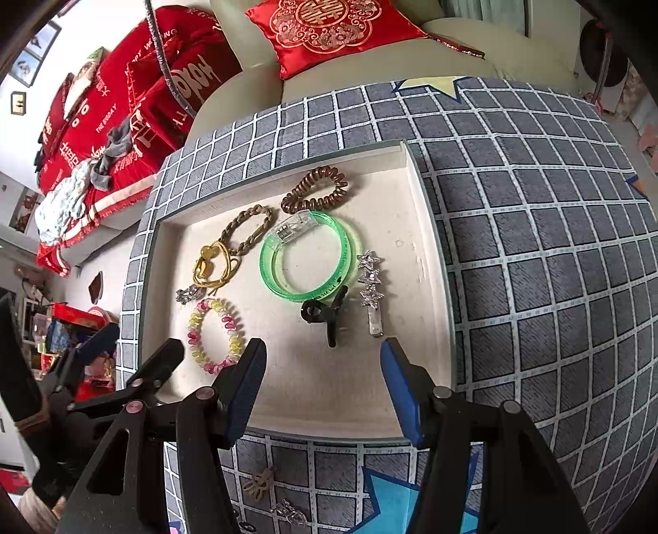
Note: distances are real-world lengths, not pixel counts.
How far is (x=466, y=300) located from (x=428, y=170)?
0.389ft

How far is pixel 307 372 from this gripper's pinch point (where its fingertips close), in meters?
0.065

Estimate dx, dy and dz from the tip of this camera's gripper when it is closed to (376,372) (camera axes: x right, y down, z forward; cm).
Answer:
(3.7, 2.9, 3.9)

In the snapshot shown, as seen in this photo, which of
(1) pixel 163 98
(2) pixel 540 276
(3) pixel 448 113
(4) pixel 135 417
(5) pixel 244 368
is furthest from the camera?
(1) pixel 163 98

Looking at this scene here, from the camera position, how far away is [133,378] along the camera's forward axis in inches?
4.49

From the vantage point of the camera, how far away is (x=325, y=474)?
15.9 cm

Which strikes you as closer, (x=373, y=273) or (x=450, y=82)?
(x=373, y=273)

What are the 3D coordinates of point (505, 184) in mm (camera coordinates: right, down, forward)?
(161, -85, 168)

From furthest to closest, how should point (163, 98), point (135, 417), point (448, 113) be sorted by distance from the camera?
point (163, 98) > point (448, 113) > point (135, 417)

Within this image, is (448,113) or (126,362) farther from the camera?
(126,362)

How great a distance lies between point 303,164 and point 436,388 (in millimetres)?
196

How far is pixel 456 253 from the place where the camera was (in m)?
0.172

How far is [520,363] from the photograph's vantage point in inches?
5.24

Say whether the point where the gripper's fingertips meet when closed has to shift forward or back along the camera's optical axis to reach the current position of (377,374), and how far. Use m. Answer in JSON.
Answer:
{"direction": "forward", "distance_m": 0.038}

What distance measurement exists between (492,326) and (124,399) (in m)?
0.241

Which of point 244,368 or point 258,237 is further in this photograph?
point 258,237

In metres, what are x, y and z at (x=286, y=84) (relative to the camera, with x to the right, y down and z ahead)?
(-0.094, -0.521, 0.518)

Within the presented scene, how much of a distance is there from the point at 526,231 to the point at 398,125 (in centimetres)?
16.4

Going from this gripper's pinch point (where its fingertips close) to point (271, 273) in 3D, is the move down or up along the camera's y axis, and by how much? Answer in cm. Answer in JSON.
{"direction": "up", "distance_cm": 4.2}

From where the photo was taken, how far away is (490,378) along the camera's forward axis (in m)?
0.140

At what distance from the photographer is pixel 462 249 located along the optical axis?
0.170m

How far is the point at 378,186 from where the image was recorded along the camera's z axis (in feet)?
0.677

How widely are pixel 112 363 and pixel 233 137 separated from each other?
794mm

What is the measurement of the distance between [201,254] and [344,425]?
20.9cm

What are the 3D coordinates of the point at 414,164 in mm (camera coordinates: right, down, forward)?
(69, -86, 165)

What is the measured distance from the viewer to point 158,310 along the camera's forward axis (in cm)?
25.3

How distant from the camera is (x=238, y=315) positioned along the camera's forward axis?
21.8cm
